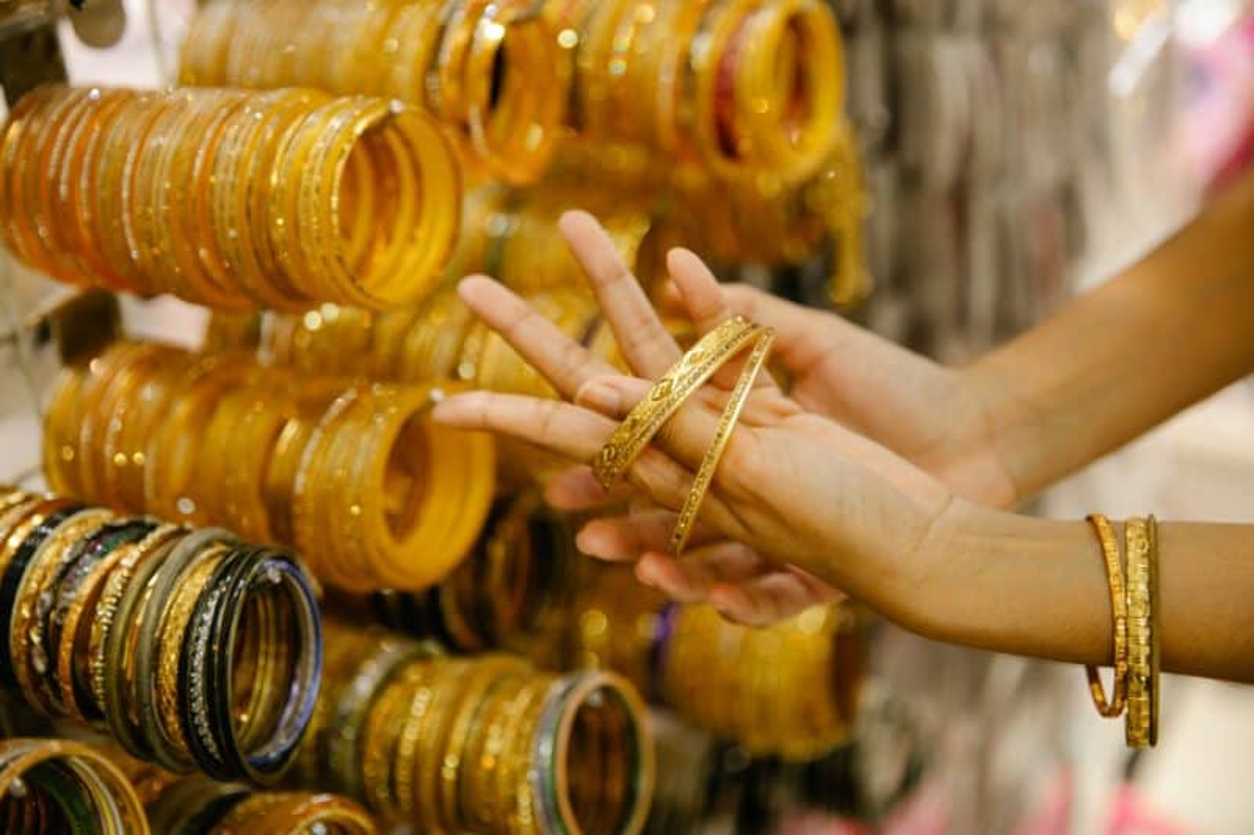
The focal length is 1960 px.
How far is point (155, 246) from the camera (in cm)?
57.7
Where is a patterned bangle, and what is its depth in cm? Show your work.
Location: (1118, 624)
Edges: (1105, 517), (1112, 718)
Apparent size = sqrt((1112 - 1105)^2 + (718 - 517)^2) = 201 px
Real size: about 6.0 cm
Distance from the camera = focal length * real size / apparent size = 1960 * 6.0 / 201 = 58.5 cm
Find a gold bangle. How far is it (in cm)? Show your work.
Location: (1138, 635)
Edges: (1138, 519), (1140, 748)
Apparent size = sqrt((1140 - 1138)^2 + (748 - 519)^2) = 229 px
Real size: about 6.7 cm
Distance from the camera = focal length * real size / apparent size = 1960 * 6.7 / 229 = 57.3 cm
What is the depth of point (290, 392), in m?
0.622
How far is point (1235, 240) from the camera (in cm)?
75.9
